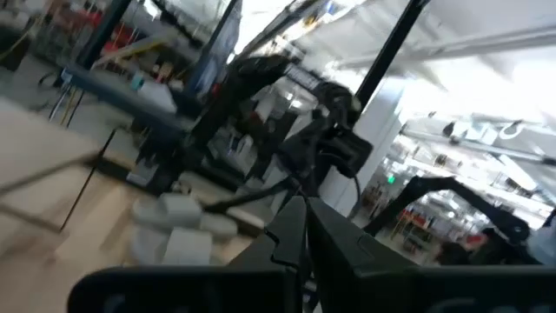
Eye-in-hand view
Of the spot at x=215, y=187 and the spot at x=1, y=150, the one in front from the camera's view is the spot at x=1, y=150.
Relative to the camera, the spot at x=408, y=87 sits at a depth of 3.80 metres.
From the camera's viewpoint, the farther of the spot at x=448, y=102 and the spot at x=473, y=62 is the spot at x=448, y=102.
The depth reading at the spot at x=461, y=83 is 3.52 metres.
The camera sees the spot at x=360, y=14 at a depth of 3.45 metres.
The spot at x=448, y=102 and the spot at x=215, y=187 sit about 4.08 metres from each other.
